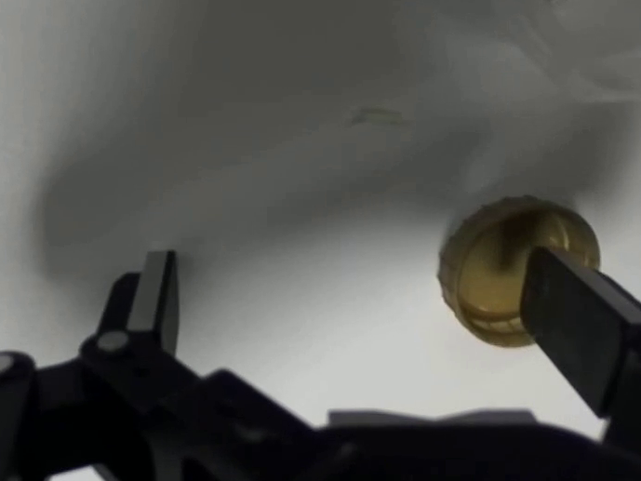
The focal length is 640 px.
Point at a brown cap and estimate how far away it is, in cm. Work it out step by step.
Position in the image: (487, 274)
Endpoints: (461, 323), (563, 206)
Apparent size = sqrt((563 - 461)^2 + (323 - 206)^2) = 155 px
Real size ≈ 4.0 cm
Distance from the camera = focal length * real size / apparent size = 640 * 4.0 / 155 = 16.5 cm
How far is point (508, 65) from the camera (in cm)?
15.4
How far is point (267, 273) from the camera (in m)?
0.16
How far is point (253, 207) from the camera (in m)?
0.15
